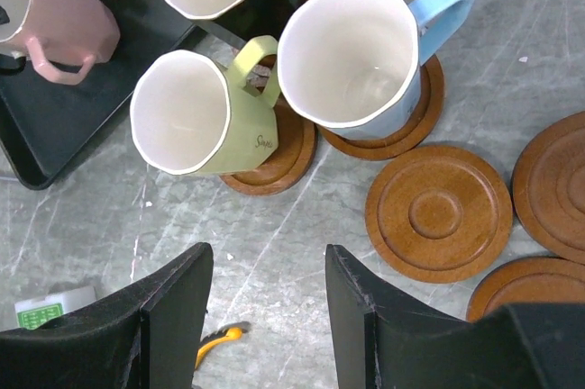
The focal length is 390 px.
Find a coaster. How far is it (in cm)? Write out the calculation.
Pixel: (440, 208)
Edge pixels: (389, 164), (489, 264)
Apparent span = sqrt((489 - 389)^2 + (264 - 164)^2) = 141 px
Actual span: about 10.8 cm
Distance = focal length * actual span / apparent span = 390 * 10.8 / 141 = 29.9 cm
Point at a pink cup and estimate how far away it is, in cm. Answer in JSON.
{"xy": [60, 29], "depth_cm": 37.2}
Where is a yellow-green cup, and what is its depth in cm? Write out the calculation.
Pixel: (204, 119)
Edge pixels: (129, 111), (275, 103)
Apparent span = sqrt((275 - 129)^2 + (111 - 103)^2) = 146 px
Actual span: about 11.2 cm
Distance = focal length * actual span / apparent span = 390 * 11.2 / 146 = 29.9 cm
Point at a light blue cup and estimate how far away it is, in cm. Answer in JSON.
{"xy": [360, 40], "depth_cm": 27.0}
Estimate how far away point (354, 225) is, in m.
0.34
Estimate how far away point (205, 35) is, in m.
0.39
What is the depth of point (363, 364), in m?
0.08
